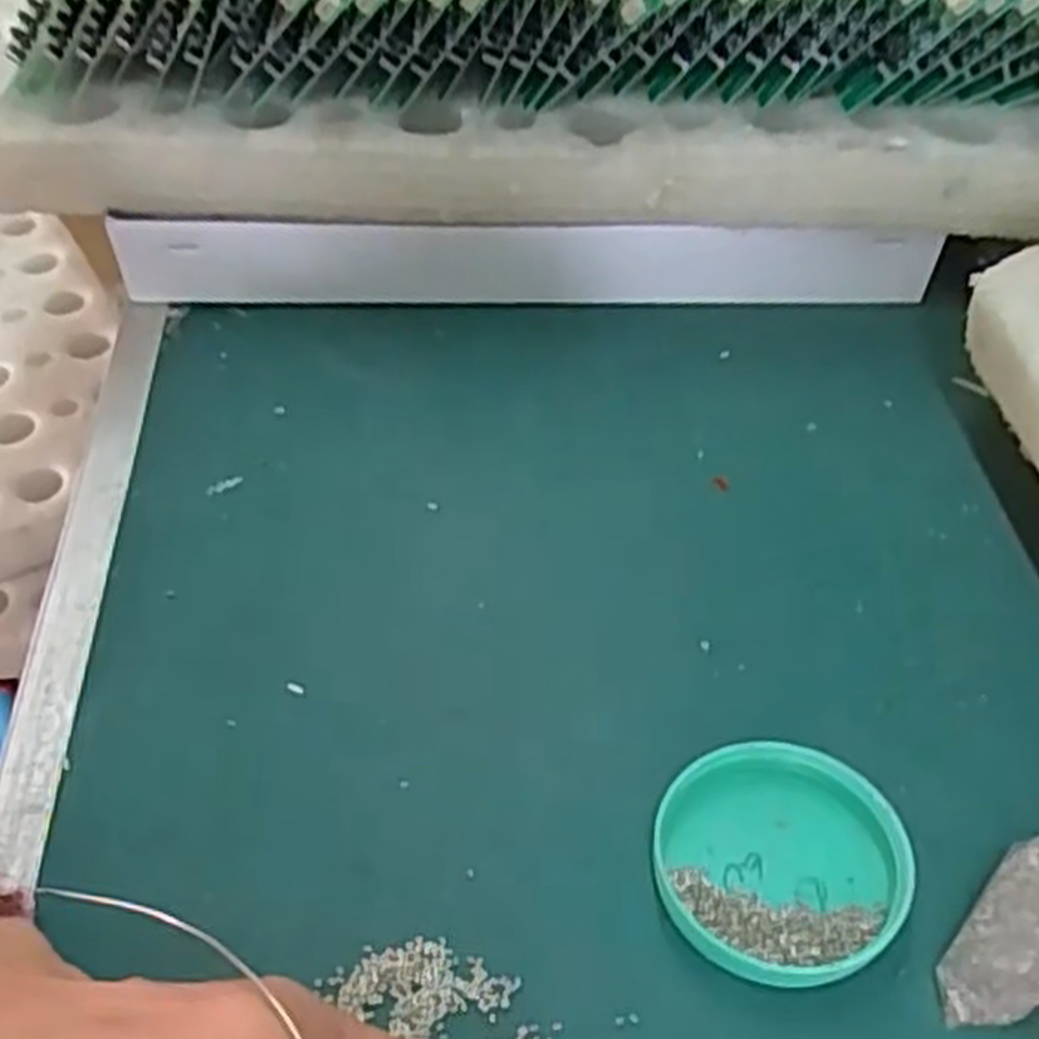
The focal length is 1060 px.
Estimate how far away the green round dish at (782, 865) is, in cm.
29.1
